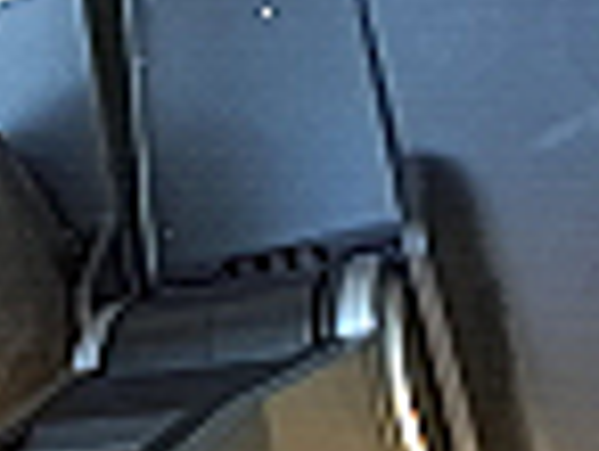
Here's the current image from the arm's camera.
the depth at pixel [291, 168]? Report lengths in inches. Leave out the unit. 18.4
Please report the distance between the lens and pixel [4, 397]. Report lengths in inches. Leave out the unit. 15.3
How far does pixel [69, 118] lie from the point of view of this shot? Report lengths in inches. Leave out the unit. 19.9
What's the distance from my viewpoint to pixel [430, 389]? Report lengths in inches. Leave out the unit. 14.4
Depth reading at pixel [578, 405]? Report lengths in inches. Leave out the unit. 15.5
How far away from the viewer does pixel [570, 159] sit? Report lengths in inches. Leave out the unit. 15.5
please estimate depth for pixel [504, 430]
Report lengths in inches. Leave out the unit. 15.7
